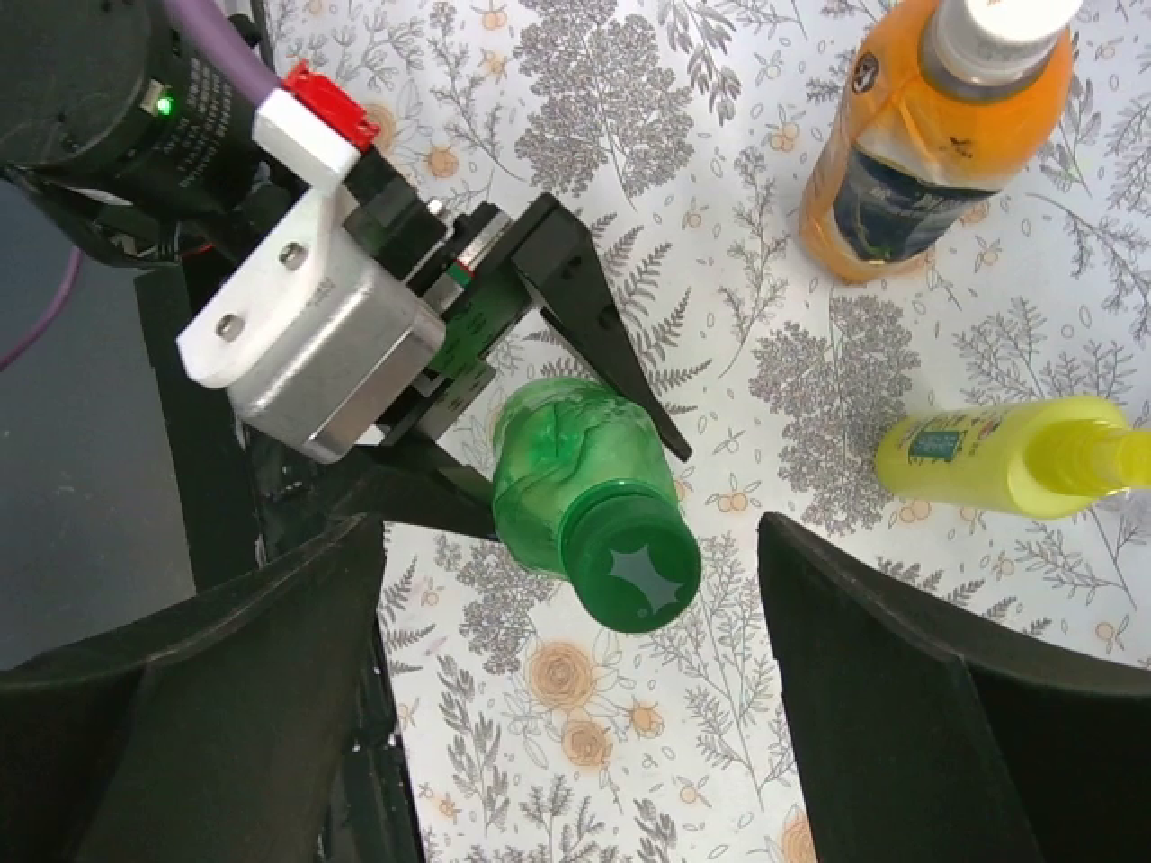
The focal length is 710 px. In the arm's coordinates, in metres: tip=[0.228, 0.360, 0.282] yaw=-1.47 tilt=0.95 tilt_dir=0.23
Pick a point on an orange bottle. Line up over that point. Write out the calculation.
Orange bottle: at (954, 99)
Going straight down, the gripper lands at: (579, 527)
Offset right in the image ≈ 0.101 m
Offset up in the image ≈ 0.121 m
Image right, in the arm's axes = (cos(yaw), sin(yaw)) = (cos(-1.47), sin(-1.47)) = (0.101, -0.995)
Image up, in the arm's axes = (-sin(yaw), cos(yaw)) = (0.995, 0.101)
Move = offset right × image right + offset up × image up = 0.101 × (0.101, -0.995) + 0.121 × (0.995, 0.101) = (0.131, -0.088) m
New position = tip + move = (0.228, 0.360) + (0.131, -0.088) = (0.359, 0.272) m
Length of the move = √(0.131² + (-0.088)²) = 0.158 m
Lined up already (within 0.02 m)? 0.158 ≥ 0.02, so no
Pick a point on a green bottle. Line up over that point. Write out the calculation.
Green bottle: at (585, 507)
Going straight down, the gripper lands at: (579, 527)
Offset right in the image ≈ -0.001 m
Offset up in the image ≈ 0.004 m
Image right, in the arm's axes = (cos(yaw), sin(yaw)) = (cos(-1.47), sin(-1.47)) = (0.101, -0.995)
Image up, in the arm's axes = (-sin(yaw), cos(yaw)) = (0.995, 0.101)
Move = offset right × image right + offset up × image up = -0.001 × (0.101, -0.995) + 0.004 × (0.995, 0.101) = (0.004, 0.001) m
New position = tip + move = (0.228, 0.360) + (0.004, 0.001) = (0.232, 0.361) m
Length of the move = √(0.004² + 0.001²) = 0.004 m
Lined up already (within 0.02 m)? 0.004 < 0.02, so yes
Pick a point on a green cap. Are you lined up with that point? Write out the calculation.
Green cap: at (630, 552)
Going straight down, the gripper lands at: (579, 527)
Offset right in the image ≈ 0.012 m
Offset up in the image ≈ -0.005 m
Image right, in the arm's axes = (cos(yaw), sin(yaw)) = (cos(-1.47), sin(-1.47)) = (0.101, -0.995)
Image up, in the arm's axes = (-sin(yaw), cos(yaw)) = (0.995, 0.101)
Move = offset right × image right + offset up × image up = 0.012 × (0.101, -0.995) + (-0.005) × (0.995, 0.101) = (-0.004, -0.012) m
New position = tip + move = (0.228, 0.360) + (-0.004, -0.012) = (0.224, 0.348) m
Length of the move = √((-0.004)² + (-0.012)²) = 0.013 m
Lined up (within 0.02 m)? 0.013 < 0.02, so yes
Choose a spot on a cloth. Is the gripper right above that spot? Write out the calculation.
Cloth: at (569, 741)
Going straight down, the gripper lands at: (579, 527)
Offset right in the image ≈ -0.056 m
Offset up in the image ≈ -0.141 m
Image right, in the arm's axes = (cos(yaw), sin(yaw)) = (cos(-1.47), sin(-1.47)) = (0.101, -0.995)
Image up, in the arm's axes = (-sin(yaw), cos(yaw)) = (0.995, 0.101)
Move = offset right × image right + offset up × image up = -0.056 × (0.101, -0.995) + (-0.141) × (0.995, 0.101) = (-0.146, 0.041) m
New position = tip + move = (0.228, 0.360) + (-0.146, 0.041) = (0.082, 0.401) m
Length of the move = √((-0.146)² + 0.041²) = 0.152 m
Lined up (within 0.02 m)? 0.152 ≥ 0.02, so no
